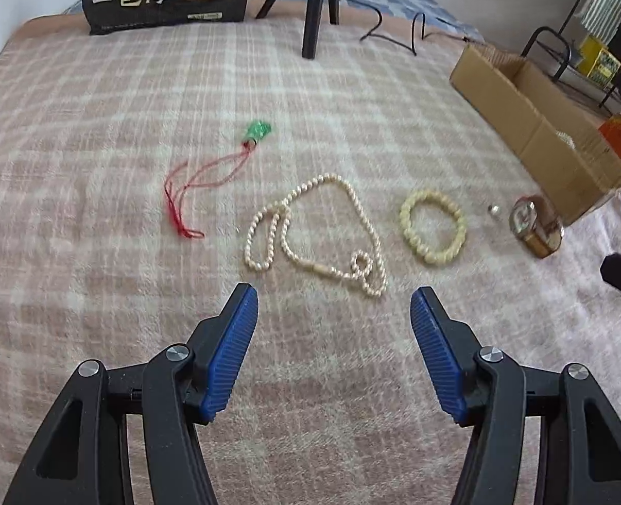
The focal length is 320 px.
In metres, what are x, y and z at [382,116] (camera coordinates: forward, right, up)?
(0.276, 0.068, 0.128)

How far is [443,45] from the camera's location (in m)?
0.431

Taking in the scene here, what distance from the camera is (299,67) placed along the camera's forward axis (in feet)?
0.974

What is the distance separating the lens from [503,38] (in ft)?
4.794

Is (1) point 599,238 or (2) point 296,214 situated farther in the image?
(1) point 599,238

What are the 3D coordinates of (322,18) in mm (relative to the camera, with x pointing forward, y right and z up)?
(385, 13, 350)

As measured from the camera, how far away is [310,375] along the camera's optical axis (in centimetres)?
15.9

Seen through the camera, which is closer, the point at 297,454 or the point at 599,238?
the point at 297,454

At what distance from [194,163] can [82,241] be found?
0.096 m

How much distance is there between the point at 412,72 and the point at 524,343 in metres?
0.336

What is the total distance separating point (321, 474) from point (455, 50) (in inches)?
23.63

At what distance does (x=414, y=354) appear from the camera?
172 millimetres

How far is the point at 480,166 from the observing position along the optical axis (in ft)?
0.884

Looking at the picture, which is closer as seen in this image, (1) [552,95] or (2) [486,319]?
(2) [486,319]

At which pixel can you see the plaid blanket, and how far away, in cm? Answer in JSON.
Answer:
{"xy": [73, 298], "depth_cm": 14.6}

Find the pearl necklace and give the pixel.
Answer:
(315, 231)

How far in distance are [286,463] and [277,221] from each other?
0.465 ft

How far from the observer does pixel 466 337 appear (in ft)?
0.278

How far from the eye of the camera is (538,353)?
0.599 feet
